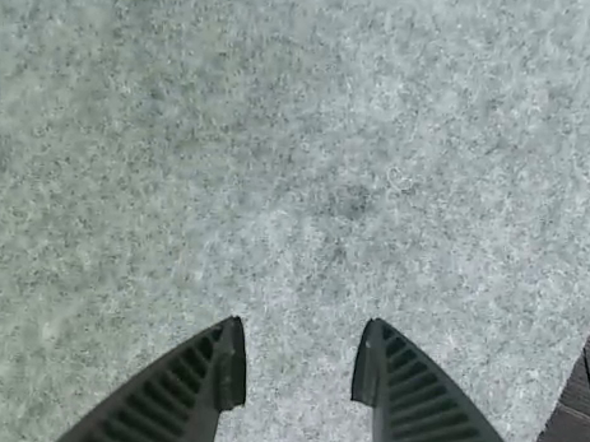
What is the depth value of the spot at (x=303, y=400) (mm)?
205

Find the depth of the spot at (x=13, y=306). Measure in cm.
19.4

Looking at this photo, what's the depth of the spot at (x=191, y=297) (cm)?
20.0

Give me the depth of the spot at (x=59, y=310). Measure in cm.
19.6

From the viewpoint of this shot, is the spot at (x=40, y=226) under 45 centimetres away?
yes

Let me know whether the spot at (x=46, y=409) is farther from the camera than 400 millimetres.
no

